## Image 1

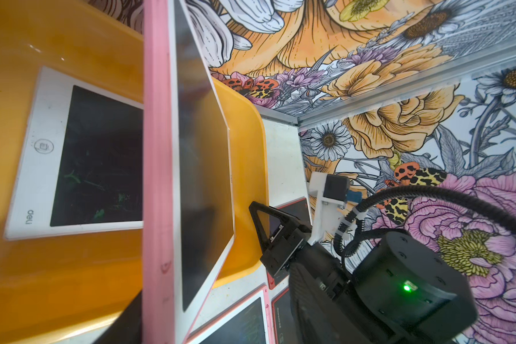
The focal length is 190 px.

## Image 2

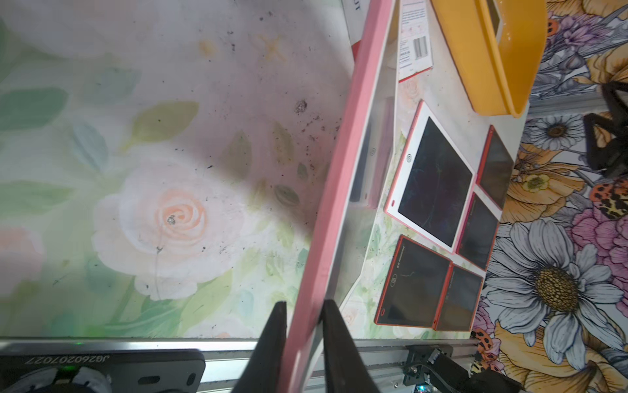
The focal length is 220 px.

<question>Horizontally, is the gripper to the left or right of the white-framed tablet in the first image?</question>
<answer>Right.</answer>
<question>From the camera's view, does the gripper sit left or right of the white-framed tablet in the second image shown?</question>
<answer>Left.</answer>
